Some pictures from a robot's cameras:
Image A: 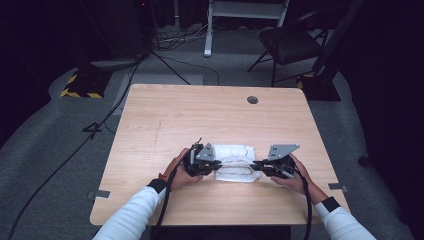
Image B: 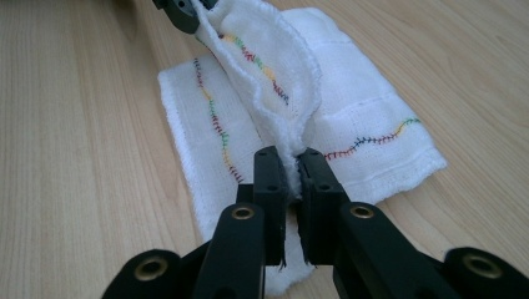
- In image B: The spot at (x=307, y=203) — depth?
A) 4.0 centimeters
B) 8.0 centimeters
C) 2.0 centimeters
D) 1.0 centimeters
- B
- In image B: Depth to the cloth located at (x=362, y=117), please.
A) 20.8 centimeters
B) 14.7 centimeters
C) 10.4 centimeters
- B
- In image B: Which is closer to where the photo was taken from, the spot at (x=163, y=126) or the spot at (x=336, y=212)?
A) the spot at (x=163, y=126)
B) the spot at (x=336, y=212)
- B
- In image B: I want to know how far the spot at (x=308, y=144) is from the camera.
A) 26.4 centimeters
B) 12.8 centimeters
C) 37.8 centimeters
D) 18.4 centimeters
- B
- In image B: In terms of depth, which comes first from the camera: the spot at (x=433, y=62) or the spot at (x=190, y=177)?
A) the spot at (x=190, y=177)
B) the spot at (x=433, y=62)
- A
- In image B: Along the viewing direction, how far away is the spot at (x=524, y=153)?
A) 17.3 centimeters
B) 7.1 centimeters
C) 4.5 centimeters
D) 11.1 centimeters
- A
